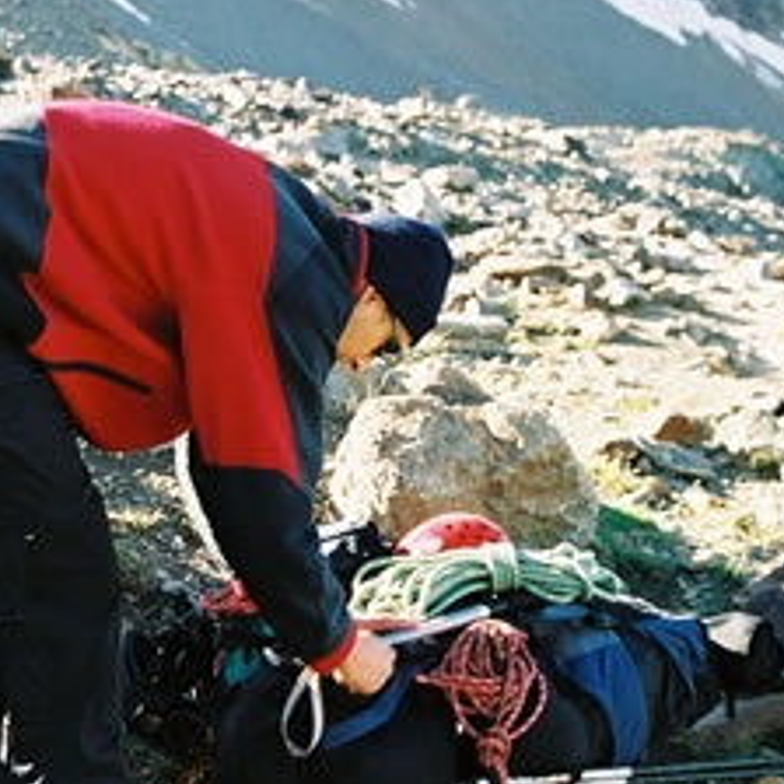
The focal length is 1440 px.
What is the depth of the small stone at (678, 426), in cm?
836.7
